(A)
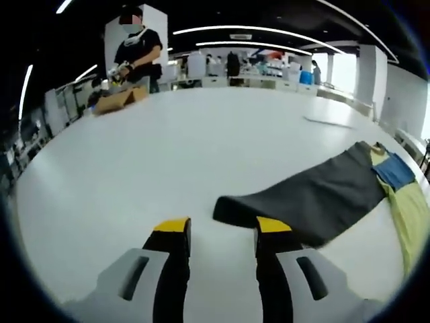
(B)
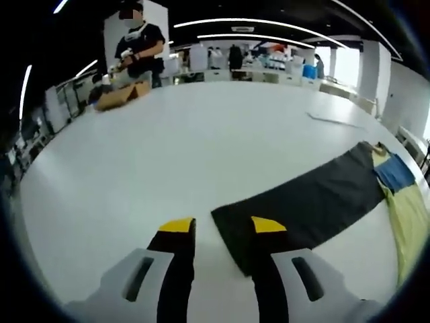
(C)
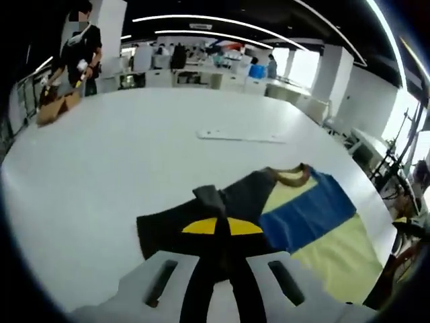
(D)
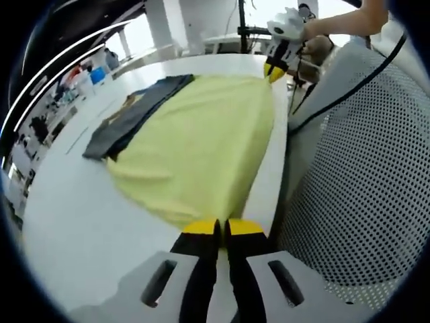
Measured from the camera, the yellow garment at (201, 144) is 18.3 cm away.
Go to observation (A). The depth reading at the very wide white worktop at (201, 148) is 26.3 cm.
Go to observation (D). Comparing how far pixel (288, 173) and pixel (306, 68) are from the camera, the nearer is pixel (288, 173).
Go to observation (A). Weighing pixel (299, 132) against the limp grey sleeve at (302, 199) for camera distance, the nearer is the limp grey sleeve at (302, 199).
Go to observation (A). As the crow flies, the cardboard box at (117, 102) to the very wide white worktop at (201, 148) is 71.1 cm.
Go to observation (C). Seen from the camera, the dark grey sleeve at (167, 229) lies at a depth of 18.4 cm.
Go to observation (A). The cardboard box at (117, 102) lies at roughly 60.3 cm from the camera.
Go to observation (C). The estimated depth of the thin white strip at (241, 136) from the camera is 42.6 cm.
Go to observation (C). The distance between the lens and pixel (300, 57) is 385.4 cm.
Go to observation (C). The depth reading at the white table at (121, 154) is 28.4 cm.
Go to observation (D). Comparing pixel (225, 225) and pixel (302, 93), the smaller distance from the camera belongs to pixel (225, 225).
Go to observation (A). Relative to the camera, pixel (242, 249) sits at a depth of 11.8 cm.
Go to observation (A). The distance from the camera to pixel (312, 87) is 181.1 cm.
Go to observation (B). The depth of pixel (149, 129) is 35.6 cm.
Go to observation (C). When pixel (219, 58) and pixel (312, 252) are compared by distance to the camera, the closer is pixel (312, 252).
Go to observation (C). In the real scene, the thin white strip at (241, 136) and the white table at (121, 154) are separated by 34.1 cm, point to point.
